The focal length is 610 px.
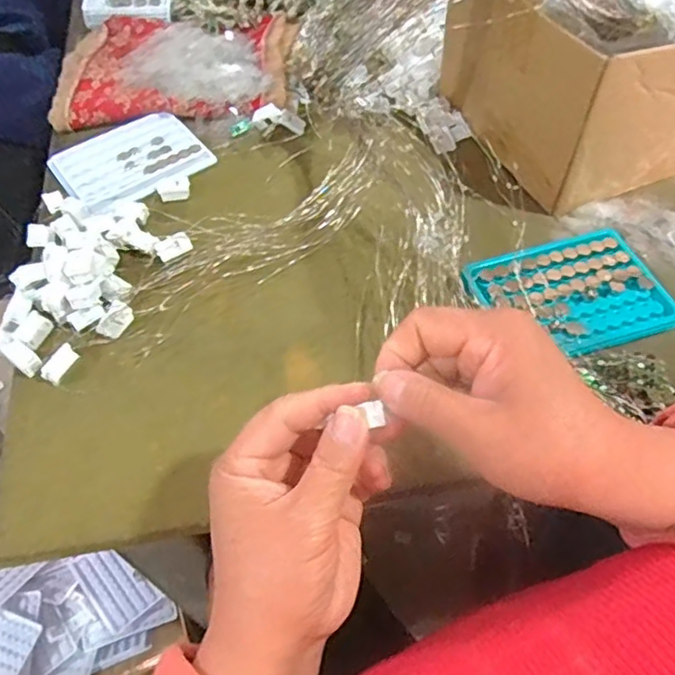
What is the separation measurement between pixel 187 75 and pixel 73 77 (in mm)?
126

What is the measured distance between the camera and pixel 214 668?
270mm

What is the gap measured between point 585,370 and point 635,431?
0.122m

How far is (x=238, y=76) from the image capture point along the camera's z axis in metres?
0.608

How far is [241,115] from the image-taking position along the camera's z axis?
0.590 m

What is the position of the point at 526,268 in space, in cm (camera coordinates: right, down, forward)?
(14.3, -5.2, 46.3)

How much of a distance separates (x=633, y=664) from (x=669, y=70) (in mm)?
391

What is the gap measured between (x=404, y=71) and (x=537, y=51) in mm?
184

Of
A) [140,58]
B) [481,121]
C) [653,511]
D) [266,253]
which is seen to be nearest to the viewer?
[653,511]

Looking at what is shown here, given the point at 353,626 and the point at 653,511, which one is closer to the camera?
the point at 653,511

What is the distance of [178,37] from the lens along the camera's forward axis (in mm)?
657

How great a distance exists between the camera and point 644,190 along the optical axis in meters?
0.534

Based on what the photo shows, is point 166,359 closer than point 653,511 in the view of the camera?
No

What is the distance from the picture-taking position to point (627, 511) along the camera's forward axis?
0.260 metres

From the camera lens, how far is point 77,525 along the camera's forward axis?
0.386 metres

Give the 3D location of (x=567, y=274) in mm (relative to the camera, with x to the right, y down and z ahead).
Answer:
(172, -47, 458)

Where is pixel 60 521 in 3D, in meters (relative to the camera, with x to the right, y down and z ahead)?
(-0.175, 0.116, 0.388)

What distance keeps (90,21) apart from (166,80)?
15.4cm

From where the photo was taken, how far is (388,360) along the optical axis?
0.299 m

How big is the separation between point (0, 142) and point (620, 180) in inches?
24.35

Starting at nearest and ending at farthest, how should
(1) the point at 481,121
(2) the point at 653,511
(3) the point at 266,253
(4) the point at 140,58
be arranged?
(2) the point at 653,511, (3) the point at 266,253, (1) the point at 481,121, (4) the point at 140,58

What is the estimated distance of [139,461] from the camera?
404mm

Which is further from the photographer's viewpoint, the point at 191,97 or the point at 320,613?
the point at 191,97
